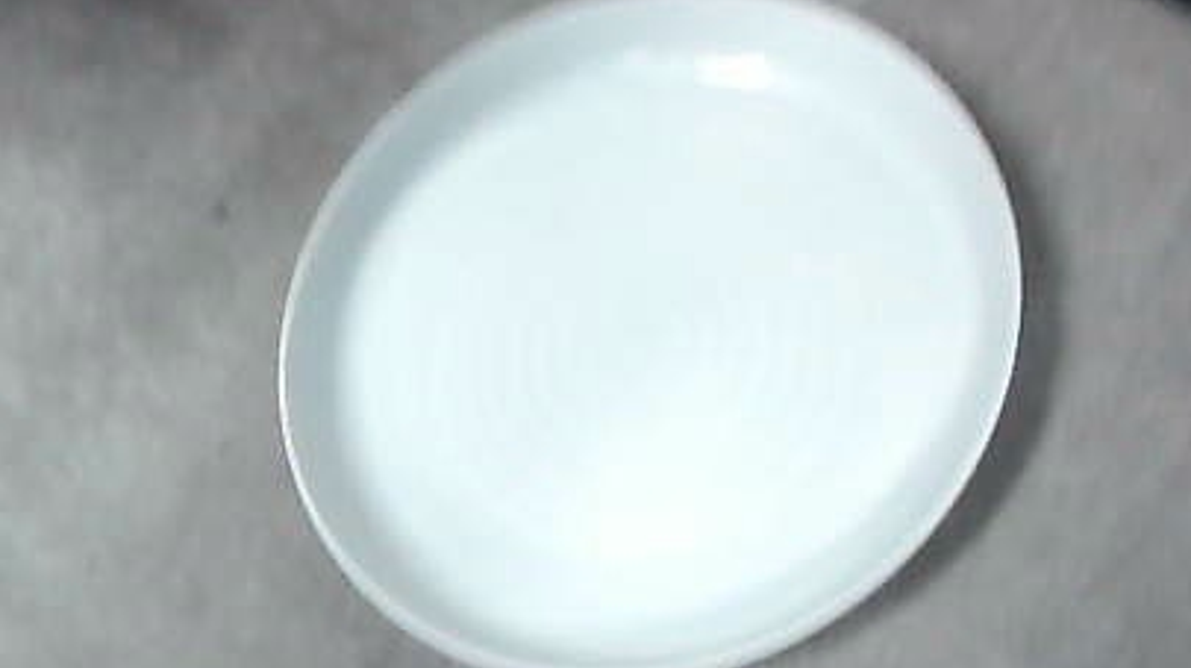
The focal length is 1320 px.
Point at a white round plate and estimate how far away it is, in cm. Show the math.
Location: (651, 328)
Edges: (283, 335), (1016, 335)
Size in pixels = 1016 − 283 = 733 px
Actual size ≈ 18.4 cm
Depth = focal length × actual size / size in pixels = 1320 × 18.4 / 733 = 33.1 cm
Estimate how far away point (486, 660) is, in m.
0.32
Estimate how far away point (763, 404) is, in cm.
32.7
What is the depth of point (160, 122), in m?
0.42
